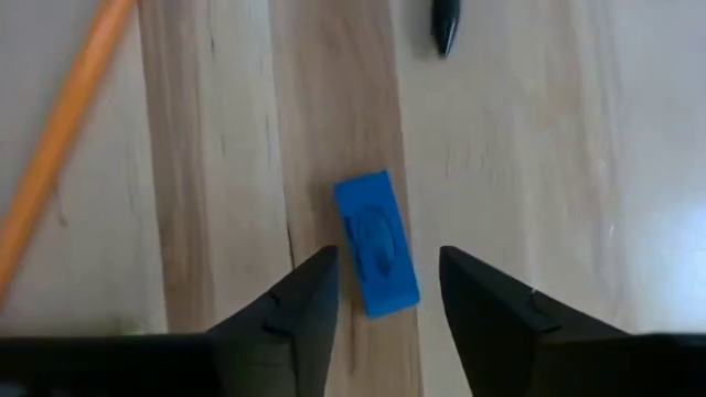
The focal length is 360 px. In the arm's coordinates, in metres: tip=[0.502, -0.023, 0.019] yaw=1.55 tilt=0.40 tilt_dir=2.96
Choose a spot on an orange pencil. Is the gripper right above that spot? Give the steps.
Orange pencil: pixel (38, 181)
Spot straight below the gripper: (389, 256)
Offset right in the picture ≈ -0.115 m
Offset up in the picture ≈ 0.025 m
Picture right, in the arm's axes = (cos(yaw), sin(yaw)) = (cos(1.55), sin(1.55)) = (0.021, 1.000)
Picture up, in the arm's axes = (-sin(yaw), cos(yaw)) = (-1.000, 0.021)
Move = offset right · picture right + offset up · picture up = -0.115 · (0.021, 1.000) + 0.025 · (-1.000, 0.021) = (-0.027, -0.114) m
New position = tip + move = (0.502, -0.023) + (-0.027, -0.114) = (0.475, -0.137) m
Distance to move = √((-0.027)² + (-0.114)²) = 0.117 m
Lined up (within 0.02 m)? 0.117 ≥ 0.02, so no
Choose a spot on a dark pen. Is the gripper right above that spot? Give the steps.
Dark pen: pixel (445, 25)
Spot straight below the gripper: (389, 256)
Offset right in the picture ≈ 0.021 m
Offset up in the picture ≈ 0.080 m
Picture right, in the arm's axes = (cos(yaw), sin(yaw)) = (cos(1.55), sin(1.55)) = (0.021, 1.000)
Picture up, in the arm's axes = (-sin(yaw), cos(yaw)) = (-1.000, 0.021)
Move = offset right · picture right + offset up · picture up = 0.021 · (0.021, 1.000) + 0.080 · (-1.000, 0.021) = (-0.080, 0.023) m
New position = tip + move = (0.502, -0.023) + (-0.080, 0.023) = (0.422, 0.000) m
Distance to move = √((-0.080)² + 0.023²) = 0.083 m
Lined up (within 0.02 m)? 0.083 ≥ 0.02, so no
